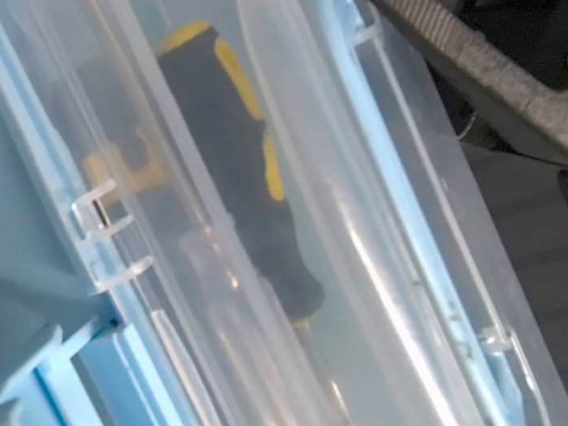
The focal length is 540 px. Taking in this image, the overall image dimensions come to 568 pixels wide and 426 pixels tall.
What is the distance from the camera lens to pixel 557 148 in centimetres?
18.4

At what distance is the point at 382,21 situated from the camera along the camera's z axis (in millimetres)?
181

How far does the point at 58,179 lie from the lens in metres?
0.118

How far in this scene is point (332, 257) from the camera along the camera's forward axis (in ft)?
0.381

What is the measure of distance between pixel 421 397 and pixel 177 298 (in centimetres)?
5.2

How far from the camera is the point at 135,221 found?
0.123 metres

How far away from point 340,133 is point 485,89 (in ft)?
0.260

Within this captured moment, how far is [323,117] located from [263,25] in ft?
0.066

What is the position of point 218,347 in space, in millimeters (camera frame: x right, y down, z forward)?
(-16, 29, 128)

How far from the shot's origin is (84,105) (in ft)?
0.394

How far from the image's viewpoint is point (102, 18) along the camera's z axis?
0.373ft

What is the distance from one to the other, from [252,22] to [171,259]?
1.99 inches

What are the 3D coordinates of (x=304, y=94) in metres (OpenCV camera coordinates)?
(0.003, -0.021, 0.113)

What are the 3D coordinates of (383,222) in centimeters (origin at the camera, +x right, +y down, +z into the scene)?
(1.7, 0.2, 11.9)

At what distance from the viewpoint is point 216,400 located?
0.130m

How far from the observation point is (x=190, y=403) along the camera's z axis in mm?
129
